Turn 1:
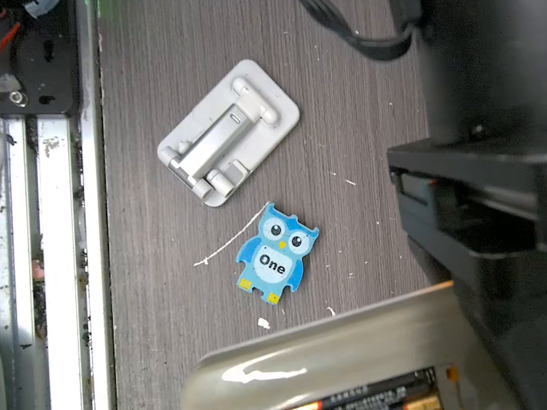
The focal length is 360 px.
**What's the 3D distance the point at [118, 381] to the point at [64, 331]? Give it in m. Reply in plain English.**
My estimate is 0.055 meters.

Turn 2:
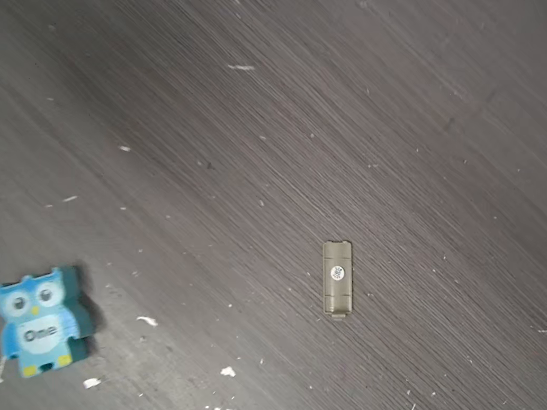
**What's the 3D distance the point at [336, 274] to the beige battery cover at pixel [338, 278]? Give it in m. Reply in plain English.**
Roughly 0.003 meters.

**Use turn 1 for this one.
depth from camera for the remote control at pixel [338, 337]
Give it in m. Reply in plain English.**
The depth is 0.093 meters.

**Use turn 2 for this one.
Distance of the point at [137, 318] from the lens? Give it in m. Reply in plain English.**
Maybe 0.308 meters.

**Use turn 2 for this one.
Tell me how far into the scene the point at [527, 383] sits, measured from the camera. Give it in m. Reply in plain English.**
The camera is 0.260 meters from the point at [527, 383].

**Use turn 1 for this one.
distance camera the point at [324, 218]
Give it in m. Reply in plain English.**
0.316 meters or so.

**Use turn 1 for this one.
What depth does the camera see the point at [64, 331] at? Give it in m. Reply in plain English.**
It's roughly 0.303 meters from the lens.

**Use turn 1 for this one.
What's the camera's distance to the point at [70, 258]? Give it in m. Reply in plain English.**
It's 0.311 meters away.

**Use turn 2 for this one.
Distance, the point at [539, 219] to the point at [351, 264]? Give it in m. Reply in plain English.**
My estimate is 0.176 meters.

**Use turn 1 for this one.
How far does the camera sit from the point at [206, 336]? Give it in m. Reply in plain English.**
Close to 0.304 meters.

